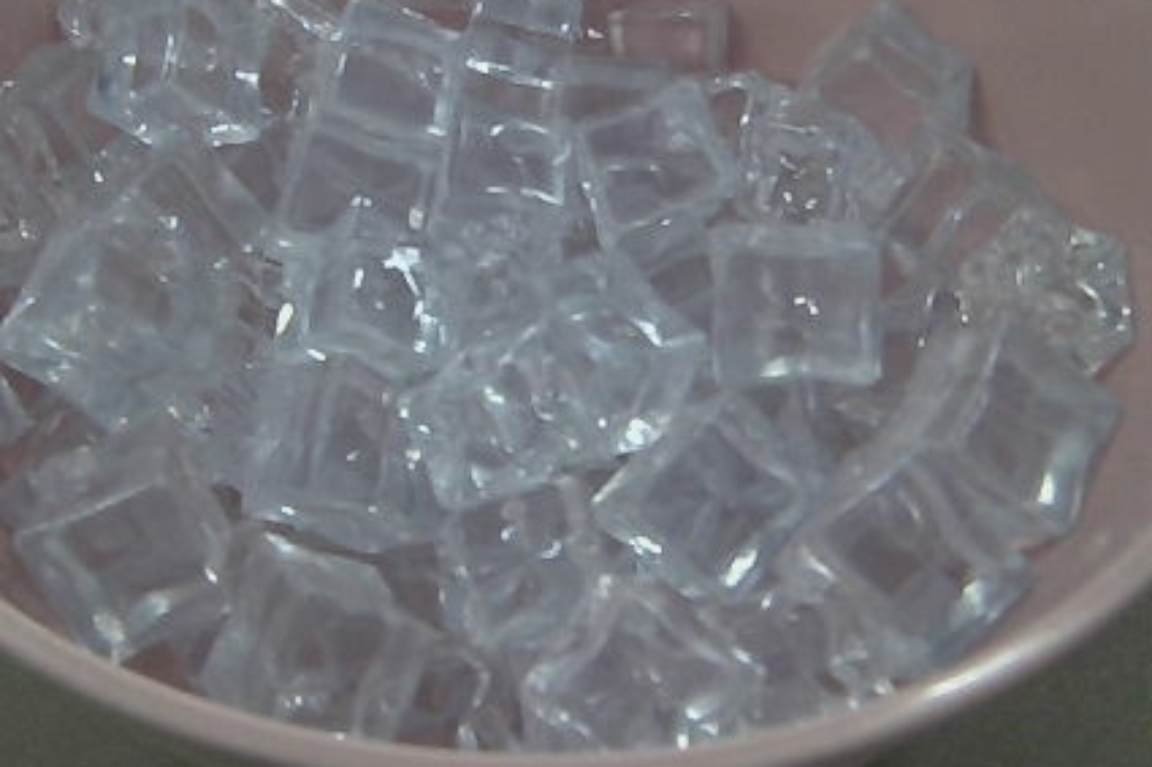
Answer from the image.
Let's figure out how wide the ice at column 792, row 288 is. Use mm.
24 millimetres
